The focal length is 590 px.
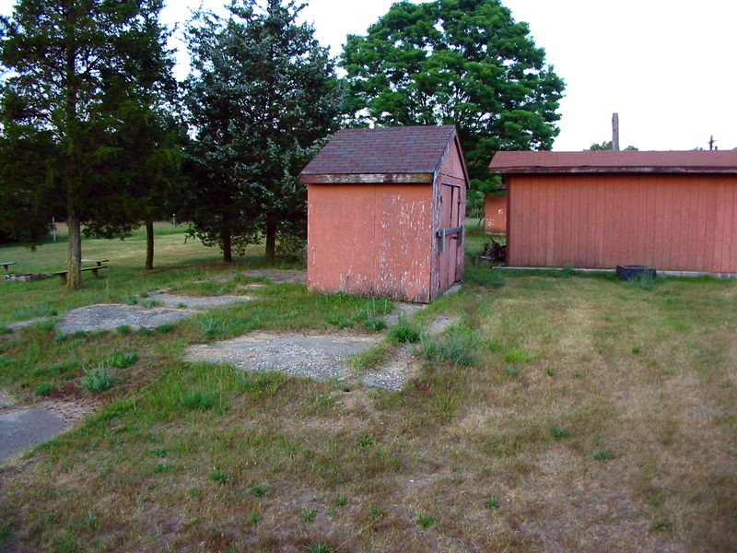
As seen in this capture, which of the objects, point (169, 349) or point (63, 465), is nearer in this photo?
point (63, 465)

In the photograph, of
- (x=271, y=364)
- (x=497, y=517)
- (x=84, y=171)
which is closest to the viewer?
(x=497, y=517)

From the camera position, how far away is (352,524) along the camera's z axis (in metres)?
3.12

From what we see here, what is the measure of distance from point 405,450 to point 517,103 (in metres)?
24.5

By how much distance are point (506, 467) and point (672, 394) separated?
2164 mm

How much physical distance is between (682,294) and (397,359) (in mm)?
6904

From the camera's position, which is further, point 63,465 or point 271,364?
point 271,364

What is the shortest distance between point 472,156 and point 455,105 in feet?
7.44

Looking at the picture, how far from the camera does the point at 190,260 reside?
19.6 metres

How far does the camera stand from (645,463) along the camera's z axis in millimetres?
3783

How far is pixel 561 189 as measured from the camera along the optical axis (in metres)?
13.6

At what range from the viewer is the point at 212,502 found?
3.30 meters

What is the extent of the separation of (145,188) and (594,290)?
925cm

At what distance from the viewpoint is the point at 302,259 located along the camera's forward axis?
16562 mm

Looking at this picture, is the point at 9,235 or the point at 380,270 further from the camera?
the point at 9,235

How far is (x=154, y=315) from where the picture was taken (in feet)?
27.7

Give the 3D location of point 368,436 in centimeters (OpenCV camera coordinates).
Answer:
(0, 113, 418)

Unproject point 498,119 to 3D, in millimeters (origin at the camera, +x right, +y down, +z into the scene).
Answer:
(5508, -6637, 24938)

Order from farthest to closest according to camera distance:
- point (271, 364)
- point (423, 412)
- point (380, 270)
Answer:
point (380, 270) > point (271, 364) > point (423, 412)

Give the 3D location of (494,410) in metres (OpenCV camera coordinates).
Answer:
(1.00, 1.06, 4.67)

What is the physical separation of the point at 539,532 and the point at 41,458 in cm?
314

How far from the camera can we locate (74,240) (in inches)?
500

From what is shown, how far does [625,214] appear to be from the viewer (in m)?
13.4
